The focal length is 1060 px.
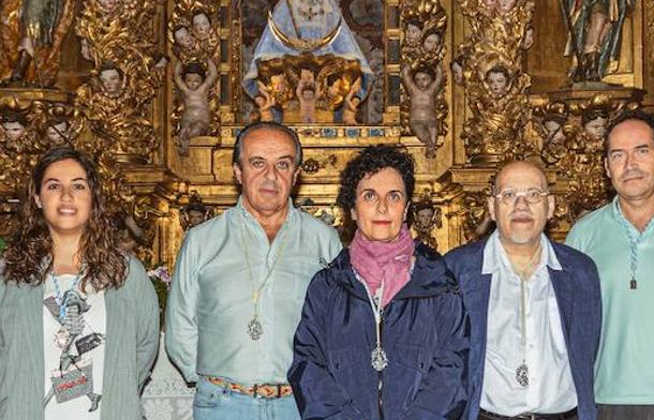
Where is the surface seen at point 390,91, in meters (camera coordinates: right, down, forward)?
(0.46, -0.85, 7.53)

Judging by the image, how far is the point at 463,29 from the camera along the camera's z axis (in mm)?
7374

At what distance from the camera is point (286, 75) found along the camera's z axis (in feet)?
24.6

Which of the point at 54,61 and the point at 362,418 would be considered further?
the point at 54,61

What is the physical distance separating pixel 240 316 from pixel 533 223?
90 centimetres

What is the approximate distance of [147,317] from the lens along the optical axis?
3185 mm

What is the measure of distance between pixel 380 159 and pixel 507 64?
173 inches

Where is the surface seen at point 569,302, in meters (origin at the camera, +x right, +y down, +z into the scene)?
(0.69, 0.26, 2.97)

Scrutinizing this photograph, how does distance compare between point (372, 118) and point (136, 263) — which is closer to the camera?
point (136, 263)

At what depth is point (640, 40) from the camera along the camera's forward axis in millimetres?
7459

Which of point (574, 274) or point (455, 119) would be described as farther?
point (455, 119)

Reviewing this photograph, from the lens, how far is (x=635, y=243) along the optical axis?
10.3 ft

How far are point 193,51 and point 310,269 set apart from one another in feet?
14.5

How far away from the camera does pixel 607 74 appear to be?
743 cm

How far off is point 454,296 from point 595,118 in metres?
4.67

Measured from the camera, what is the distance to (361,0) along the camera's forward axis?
25.4ft

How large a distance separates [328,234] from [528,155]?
4.11 meters

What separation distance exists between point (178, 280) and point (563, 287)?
1.17 metres

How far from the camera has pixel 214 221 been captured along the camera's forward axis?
330cm

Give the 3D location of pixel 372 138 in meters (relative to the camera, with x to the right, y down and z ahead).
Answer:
(0.32, -0.50, 7.44)

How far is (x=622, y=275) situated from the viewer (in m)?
3.12
